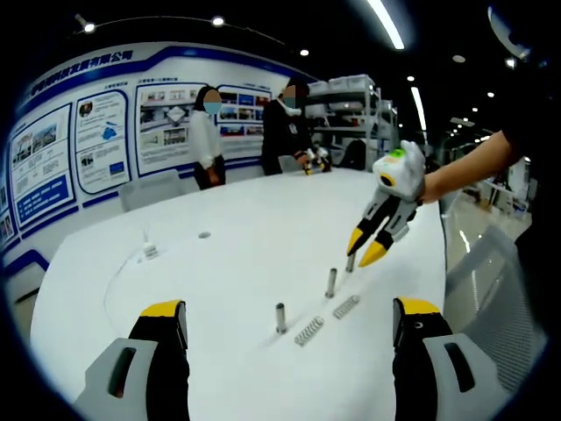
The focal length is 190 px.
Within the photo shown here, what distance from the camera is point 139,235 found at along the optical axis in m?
0.490

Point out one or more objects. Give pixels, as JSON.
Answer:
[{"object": "wall posters", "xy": [115, 131]}]

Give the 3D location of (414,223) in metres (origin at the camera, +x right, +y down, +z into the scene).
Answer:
(0.464, 0.030, 0.560)

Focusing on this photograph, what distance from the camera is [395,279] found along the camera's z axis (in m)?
0.317

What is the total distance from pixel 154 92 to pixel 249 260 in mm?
2171

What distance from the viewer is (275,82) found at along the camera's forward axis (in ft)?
7.936

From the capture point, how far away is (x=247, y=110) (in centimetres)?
226.6

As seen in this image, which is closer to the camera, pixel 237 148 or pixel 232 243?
pixel 232 243

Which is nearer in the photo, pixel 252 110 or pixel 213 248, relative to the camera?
pixel 213 248

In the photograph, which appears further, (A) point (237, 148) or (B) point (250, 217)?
(A) point (237, 148)

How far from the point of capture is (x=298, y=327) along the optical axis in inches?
9.45

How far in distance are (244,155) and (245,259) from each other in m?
2.299

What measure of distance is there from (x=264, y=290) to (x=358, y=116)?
228.2 cm

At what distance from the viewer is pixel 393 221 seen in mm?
254

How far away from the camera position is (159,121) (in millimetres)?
1479

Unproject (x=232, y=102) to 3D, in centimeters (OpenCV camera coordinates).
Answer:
(-70.9, -149.2, 205.9)

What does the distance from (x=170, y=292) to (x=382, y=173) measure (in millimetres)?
421

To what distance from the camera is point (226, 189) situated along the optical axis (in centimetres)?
104.7
